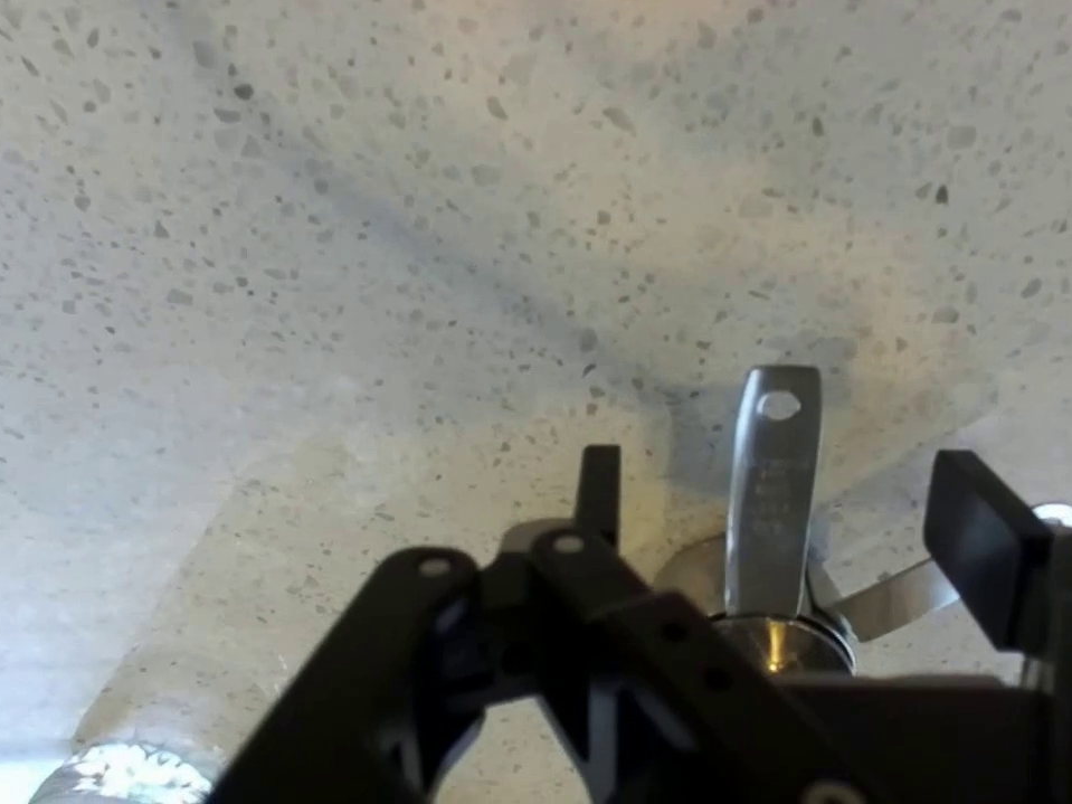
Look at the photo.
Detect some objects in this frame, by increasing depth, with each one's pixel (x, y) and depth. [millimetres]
shiny metallic object: [778, 424], 179 mm
shiny metallic object: [777, 645], 194 mm
shiny metallic object: [900, 599], 217 mm

